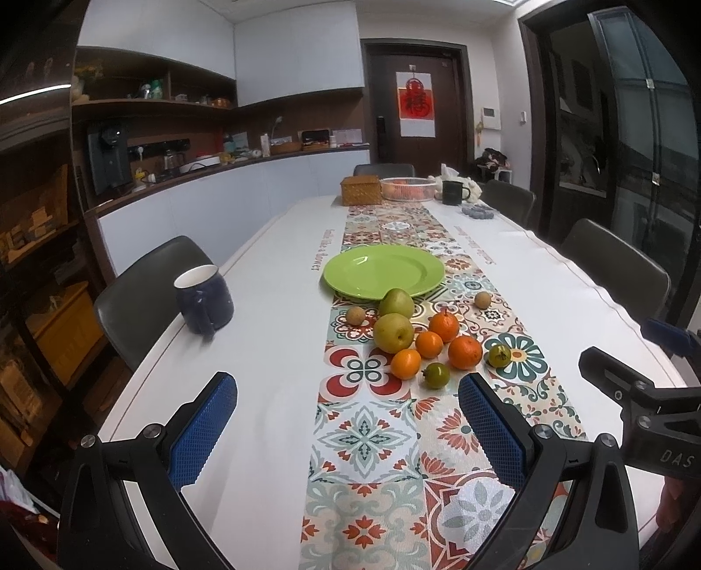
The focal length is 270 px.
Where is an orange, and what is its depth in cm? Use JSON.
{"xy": [405, 365], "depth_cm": 27.6}
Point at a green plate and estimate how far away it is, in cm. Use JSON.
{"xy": [366, 272], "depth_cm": 50.7}
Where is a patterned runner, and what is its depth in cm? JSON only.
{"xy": [405, 489], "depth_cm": 18.0}
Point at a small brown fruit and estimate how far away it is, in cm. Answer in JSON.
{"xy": [356, 313], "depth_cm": 37.0}
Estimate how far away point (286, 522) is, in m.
0.160
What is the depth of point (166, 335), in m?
0.386
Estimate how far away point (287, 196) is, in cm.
205.8
